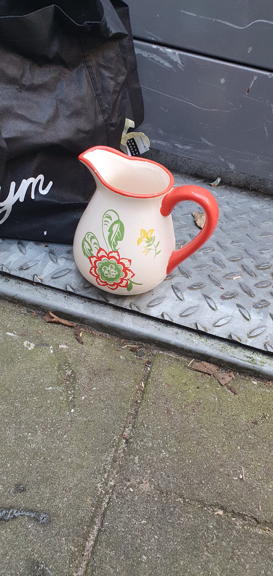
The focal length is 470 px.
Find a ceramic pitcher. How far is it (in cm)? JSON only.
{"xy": [133, 222], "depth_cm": 61.1}
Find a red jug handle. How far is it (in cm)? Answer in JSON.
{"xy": [209, 223], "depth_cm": 60.2}
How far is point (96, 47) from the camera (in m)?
0.67
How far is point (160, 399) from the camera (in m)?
0.62
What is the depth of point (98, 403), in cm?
60.4
